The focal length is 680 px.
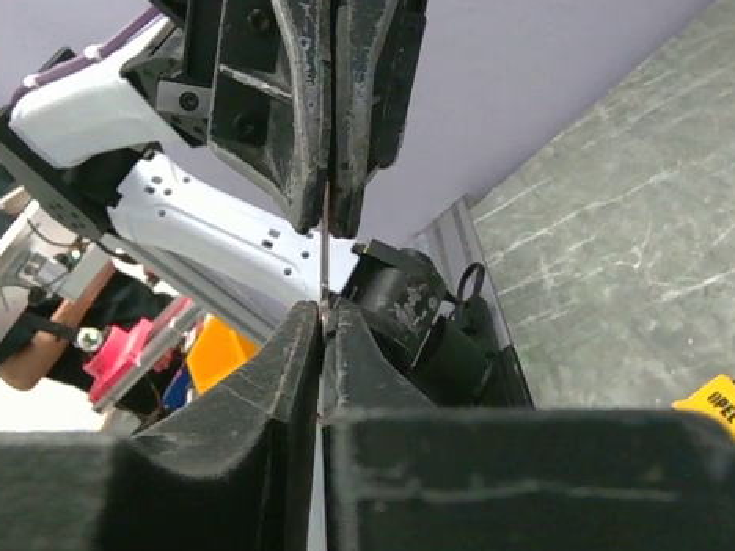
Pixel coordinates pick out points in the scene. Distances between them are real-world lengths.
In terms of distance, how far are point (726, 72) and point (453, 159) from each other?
294 millimetres

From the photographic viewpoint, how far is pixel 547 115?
75.3 centimetres

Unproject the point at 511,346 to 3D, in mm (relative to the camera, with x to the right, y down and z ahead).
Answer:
(119, 58, 576)

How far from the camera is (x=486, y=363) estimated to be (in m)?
0.56

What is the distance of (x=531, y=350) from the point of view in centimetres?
55.3

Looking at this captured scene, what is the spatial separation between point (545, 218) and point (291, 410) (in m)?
0.60

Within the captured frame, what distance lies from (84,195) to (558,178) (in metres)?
0.45

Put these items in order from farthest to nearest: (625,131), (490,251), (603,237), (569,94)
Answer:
(569,94) → (490,251) → (625,131) → (603,237)

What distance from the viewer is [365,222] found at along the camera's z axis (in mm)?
829

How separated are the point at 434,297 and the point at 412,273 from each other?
0.03 metres

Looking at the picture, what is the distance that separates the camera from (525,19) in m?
0.69

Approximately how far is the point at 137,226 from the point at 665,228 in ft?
1.34

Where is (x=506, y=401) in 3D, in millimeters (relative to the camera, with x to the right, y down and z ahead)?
(104, 94, 522)

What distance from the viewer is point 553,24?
0.70m

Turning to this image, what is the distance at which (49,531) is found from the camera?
1.21 inches

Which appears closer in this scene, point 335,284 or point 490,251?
point 335,284

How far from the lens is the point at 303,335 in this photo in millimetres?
120

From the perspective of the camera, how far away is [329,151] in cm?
14.6

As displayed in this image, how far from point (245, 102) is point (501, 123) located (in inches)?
23.66

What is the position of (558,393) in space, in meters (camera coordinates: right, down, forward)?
(0.138, 0.085, 0.504)

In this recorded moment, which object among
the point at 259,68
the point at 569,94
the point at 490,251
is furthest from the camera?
the point at 569,94

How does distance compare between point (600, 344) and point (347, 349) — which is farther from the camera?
point (600, 344)
